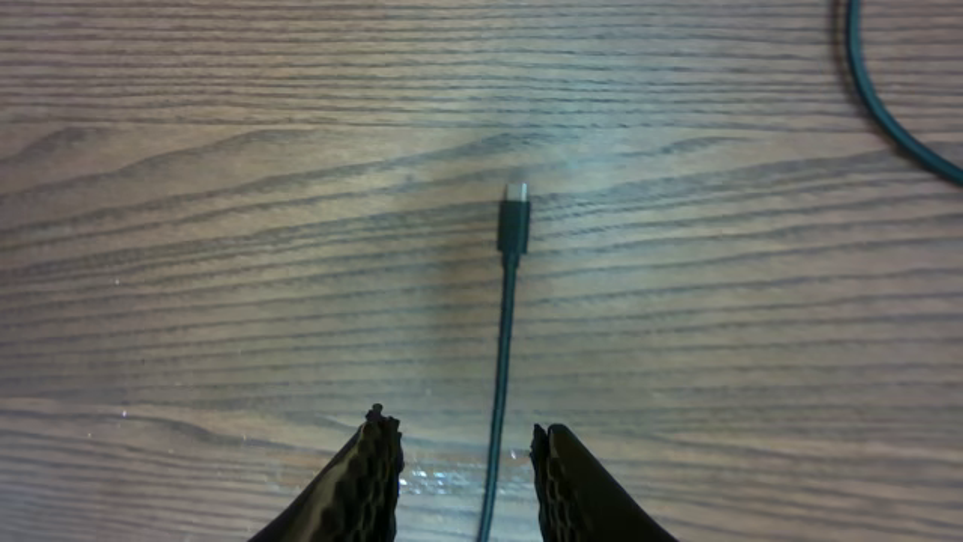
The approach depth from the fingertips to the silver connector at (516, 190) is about 11.4 cm.
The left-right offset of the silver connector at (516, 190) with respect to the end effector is 1.5 cm to the right.
